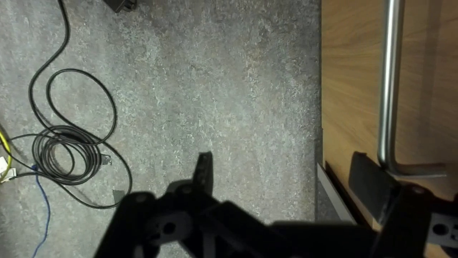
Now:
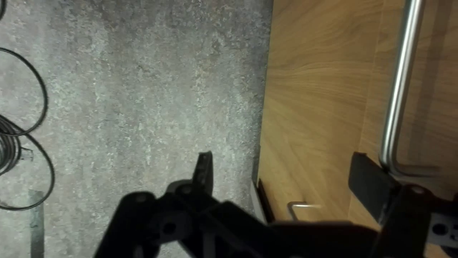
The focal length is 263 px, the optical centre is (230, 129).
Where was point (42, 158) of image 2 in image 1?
[119, 162]
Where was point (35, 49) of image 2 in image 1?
[99, 65]
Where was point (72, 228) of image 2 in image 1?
hidden
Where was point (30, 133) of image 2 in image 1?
[106, 141]
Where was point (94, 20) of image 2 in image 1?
[145, 29]
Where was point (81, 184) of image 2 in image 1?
[155, 181]
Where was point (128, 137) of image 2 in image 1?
[191, 134]
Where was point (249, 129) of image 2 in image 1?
[307, 112]
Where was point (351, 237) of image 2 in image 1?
on the gripper
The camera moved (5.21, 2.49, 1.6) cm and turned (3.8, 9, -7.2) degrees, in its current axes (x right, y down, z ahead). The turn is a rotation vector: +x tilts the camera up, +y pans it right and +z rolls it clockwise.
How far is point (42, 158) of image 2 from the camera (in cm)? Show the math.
Match in image 1: (119, 162)
Lens distortion: small
Corrected for the turn = (119, 162) rotated by (-3.8, -9, 7.2) degrees = (60, 165)
Disparity in x = 60 − 42 = 18 px
Pixels from centre = 60 − 230 = -170 px
Depth = (focal length × move right − pixels from centre × move ahead) ÷ disparity = (263 × 5.21 − (-170) × 1.6) ÷ 18 = (1370.23 − (-272)) ÷ 18 = 1642.23 ÷ 18 = 91.2 cm
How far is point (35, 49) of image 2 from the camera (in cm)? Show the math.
Match in image 1: (99, 65)
Lens distortion: small
Corrected for the turn = (99, 65) rotated by (-3.8, -9, 7.2) degrees = (55, 58)
Disparity in x = 55 − 35 = 20 px
Pixels from centre = 55 − 230 = -175 px
Depth = (focal length × move right − pixels from centre × move ahead) ÷ disparity = (263 × 5.21 − (-175) × 1.6) ÷ 20 = (1370.23 − (-280)) ÷ 20 = 1650.23 ÷ 20 = 82.5 cm
